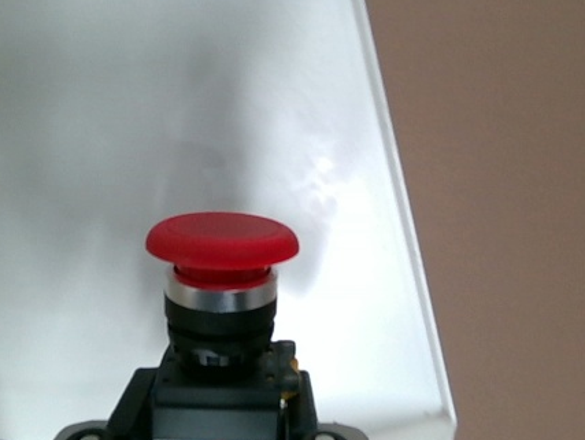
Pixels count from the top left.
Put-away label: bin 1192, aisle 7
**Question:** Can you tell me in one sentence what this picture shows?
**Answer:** A red mushroom-shaped push button with a silver collar and a black base stands in front of a glossy white surface, with a plain brown area to the right.

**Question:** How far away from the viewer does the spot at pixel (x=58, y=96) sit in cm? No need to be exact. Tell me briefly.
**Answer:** About 20 cm from the camera.

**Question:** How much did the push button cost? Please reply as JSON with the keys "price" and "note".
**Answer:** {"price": null, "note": "The photo doesn't show what the button cost."}

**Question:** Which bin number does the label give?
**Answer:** Bin 1192

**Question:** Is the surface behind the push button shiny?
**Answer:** Yes, it is.

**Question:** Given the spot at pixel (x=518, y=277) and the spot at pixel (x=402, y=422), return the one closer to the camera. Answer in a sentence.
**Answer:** The closer one is the spot at pixel (x=402, y=422).

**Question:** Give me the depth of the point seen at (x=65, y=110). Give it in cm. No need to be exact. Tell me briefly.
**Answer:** Estimated at 20 cm.

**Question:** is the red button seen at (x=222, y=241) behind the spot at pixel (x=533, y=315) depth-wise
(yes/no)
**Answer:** no

